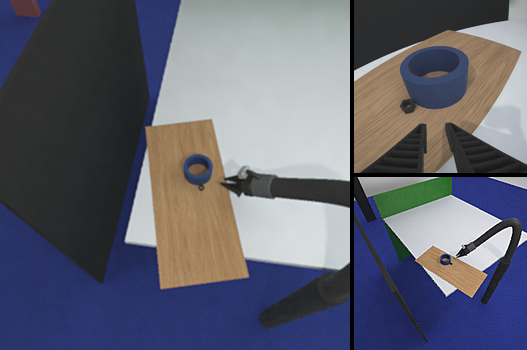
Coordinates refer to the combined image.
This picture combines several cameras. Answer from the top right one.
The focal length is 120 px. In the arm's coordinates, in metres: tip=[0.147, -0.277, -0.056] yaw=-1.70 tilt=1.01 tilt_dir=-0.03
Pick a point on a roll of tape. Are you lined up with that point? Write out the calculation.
Roll of tape: pixel (437, 87)
Spot straight below the gripper: (439, 142)
Offset right in the picture ≈ 0.005 m
Offset up in the picture ≈ 0.049 m
Picture right, in the arm's axes = (cos(yaw), sin(yaw)) = (cos(-1.70), sin(-1.70)) = (-0.129, -0.992)
Picture up, in the arm's axes = (-sin(yaw), cos(yaw)) = (0.992, -0.129)
Move = offset right * picture right + offset up * picture up = 0.005 * (-0.129, -0.992) + 0.049 * (0.992, -0.129) = (0.048, -0.011) m
New position = tip + move = (0.147, -0.277) + (0.048, -0.011) = (0.195, -0.288) m
Distance to move = sqrt(0.048^2 + (-0.011)^2) = 0.049 m
Lined up (within 0.02 m)? 0.049 >= 0.02, so no
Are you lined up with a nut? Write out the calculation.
Nut: pixel (407, 103)
Spot straight below the gripper: (439, 142)
Offset right in the picture ≈ -0.044 m
Offset up in the picture ≈ 0.063 m
Picture right, in the arm's axes = (cos(yaw), sin(yaw)) = (cos(-1.70), sin(-1.70)) = (-0.129, -0.992)
Picture up, in the arm's axes = (-sin(yaw), cos(yaw)) = (0.992, -0.129)
Move = offset right * picture right + offset up * picture up = -0.044 * (-0.129, -0.992) + 0.063 * (0.992, -0.129) = (0.068, 0.036) m
New position = tip + move = (0.147, -0.277) + (0.068, 0.036) = (0.215, -0.241) m
Distance to move = sqrt(0.068^2 + 0.036^2) = 0.077 m
Lined up (within 0.02 m)? 0.077 >= 0.02, so no
